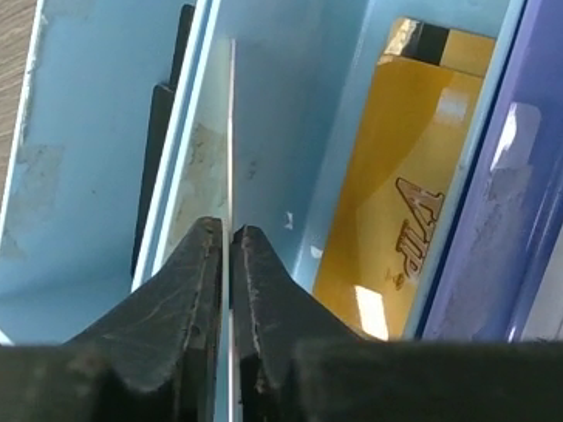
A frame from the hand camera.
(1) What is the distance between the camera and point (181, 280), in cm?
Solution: The distance between the lens and point (181, 280) is 11cm.
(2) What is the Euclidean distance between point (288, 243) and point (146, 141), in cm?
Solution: The Euclidean distance from point (288, 243) to point (146, 141) measures 8cm.
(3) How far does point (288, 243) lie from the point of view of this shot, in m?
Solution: From where the picture was taken, point (288, 243) is about 0.23m away.
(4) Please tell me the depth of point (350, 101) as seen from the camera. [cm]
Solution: Along the camera's viewing axis, point (350, 101) is 22cm out.
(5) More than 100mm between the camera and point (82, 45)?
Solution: Yep
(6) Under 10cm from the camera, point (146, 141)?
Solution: Nope
